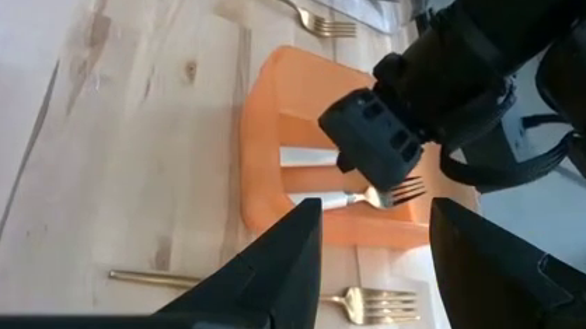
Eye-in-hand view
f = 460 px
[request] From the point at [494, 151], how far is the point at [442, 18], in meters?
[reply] 0.09 meters
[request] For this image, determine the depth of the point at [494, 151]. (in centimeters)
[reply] 27 centimeters
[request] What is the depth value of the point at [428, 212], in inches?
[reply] 16 inches
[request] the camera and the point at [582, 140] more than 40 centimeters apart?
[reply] no
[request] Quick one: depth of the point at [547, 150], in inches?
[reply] 10 inches
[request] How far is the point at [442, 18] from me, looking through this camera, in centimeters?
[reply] 25 centimeters
